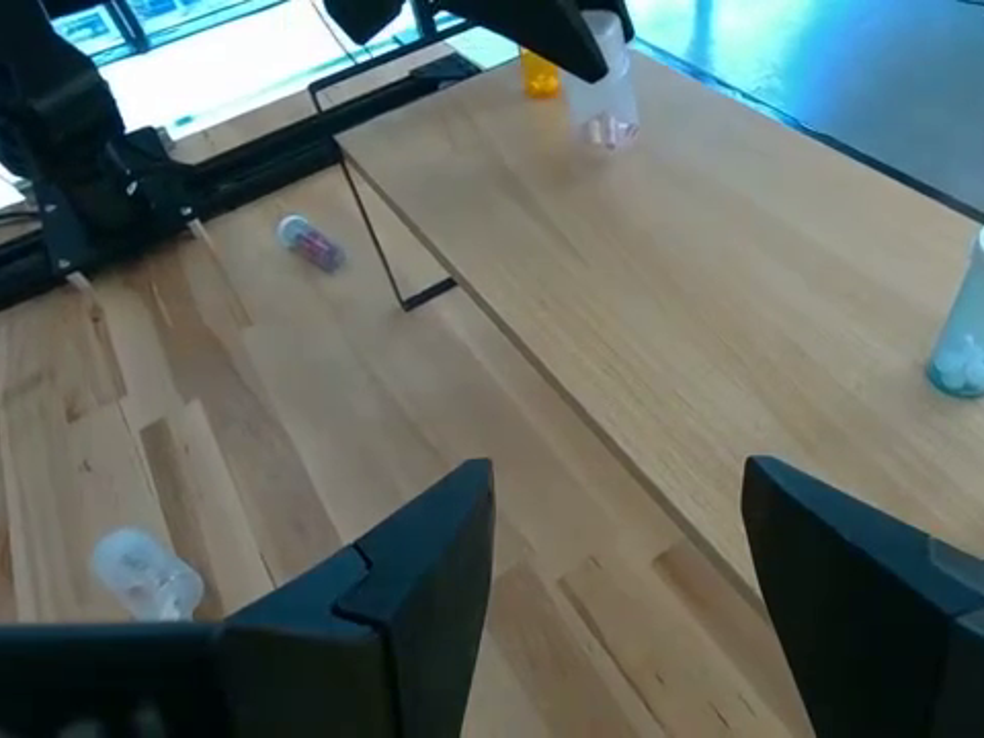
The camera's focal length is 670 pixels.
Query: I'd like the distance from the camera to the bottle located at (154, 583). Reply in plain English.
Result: I'd say 37 cm.
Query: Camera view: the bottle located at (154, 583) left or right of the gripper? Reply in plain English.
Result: Left, that's it.
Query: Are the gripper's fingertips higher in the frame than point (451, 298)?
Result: No.
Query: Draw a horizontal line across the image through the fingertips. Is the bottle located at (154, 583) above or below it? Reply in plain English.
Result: The bottle located at (154, 583) appears below the fingertips in the image.
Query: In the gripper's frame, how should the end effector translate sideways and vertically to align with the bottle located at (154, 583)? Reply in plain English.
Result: Go 24 cm to the left and 19 cm down.
